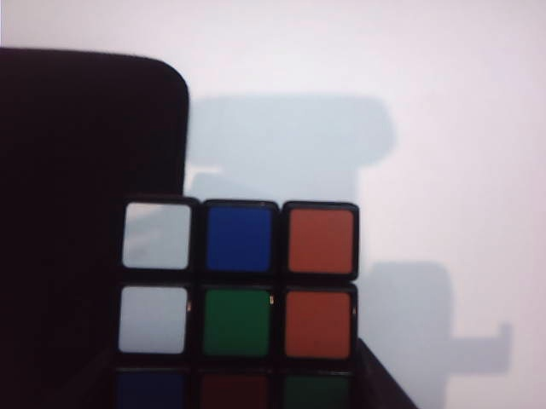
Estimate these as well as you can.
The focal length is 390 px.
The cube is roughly 0.6 inches across.
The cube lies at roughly 3.7 inches from the camera.
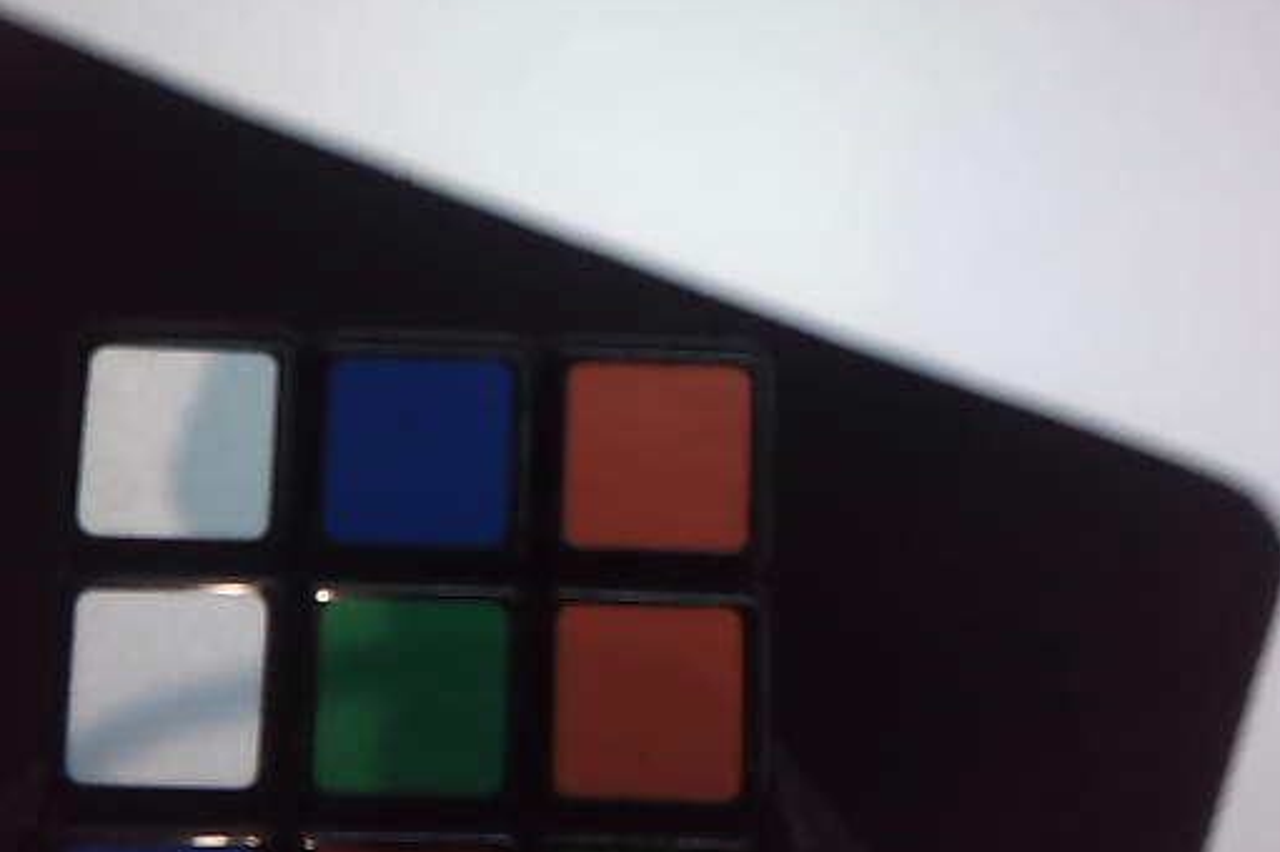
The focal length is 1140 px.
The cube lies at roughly 3.7 inches from the camera.
